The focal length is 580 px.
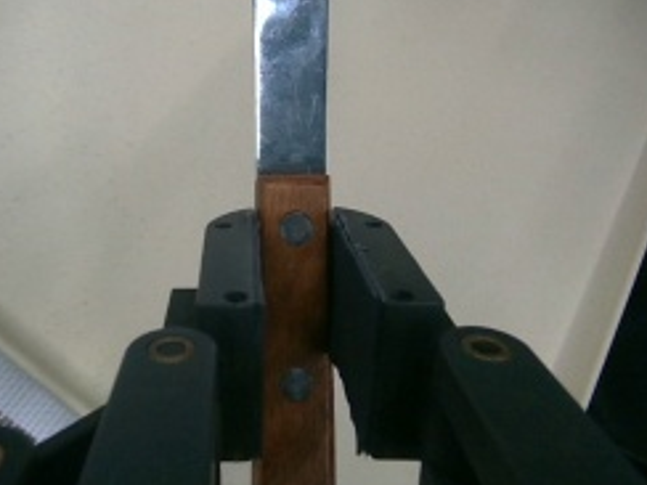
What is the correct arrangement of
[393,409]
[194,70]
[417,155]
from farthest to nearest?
[417,155], [194,70], [393,409]

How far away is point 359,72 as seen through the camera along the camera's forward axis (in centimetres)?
23.1

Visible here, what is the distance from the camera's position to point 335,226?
0.310 feet

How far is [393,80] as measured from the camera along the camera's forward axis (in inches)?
9.40

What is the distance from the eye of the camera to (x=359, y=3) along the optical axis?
24.0 cm

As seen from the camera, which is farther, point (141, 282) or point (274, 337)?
point (141, 282)

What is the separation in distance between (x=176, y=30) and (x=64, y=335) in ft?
0.365

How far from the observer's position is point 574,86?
0.294 m

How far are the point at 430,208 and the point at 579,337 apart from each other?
79 mm

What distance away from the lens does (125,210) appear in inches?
6.83

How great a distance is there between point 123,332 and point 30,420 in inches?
1.34

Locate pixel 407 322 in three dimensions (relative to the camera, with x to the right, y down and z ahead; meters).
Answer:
(0.010, 0.010, 0.074)

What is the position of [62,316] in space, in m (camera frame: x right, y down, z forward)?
(-0.075, 0.021, 0.157)

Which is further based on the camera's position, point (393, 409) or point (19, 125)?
point (19, 125)

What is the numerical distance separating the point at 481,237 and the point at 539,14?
0.131 meters

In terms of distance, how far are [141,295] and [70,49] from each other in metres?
0.084

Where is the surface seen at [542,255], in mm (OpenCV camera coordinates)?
(90, 5, 254)

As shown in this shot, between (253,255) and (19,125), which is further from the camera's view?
(19,125)

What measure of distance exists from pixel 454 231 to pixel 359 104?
0.205 feet

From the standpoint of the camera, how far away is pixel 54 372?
0.490ft

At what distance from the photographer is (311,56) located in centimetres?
9.6

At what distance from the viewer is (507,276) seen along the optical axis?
0.795 ft

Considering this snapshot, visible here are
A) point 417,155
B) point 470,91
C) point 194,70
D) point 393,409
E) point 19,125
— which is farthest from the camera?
point 470,91
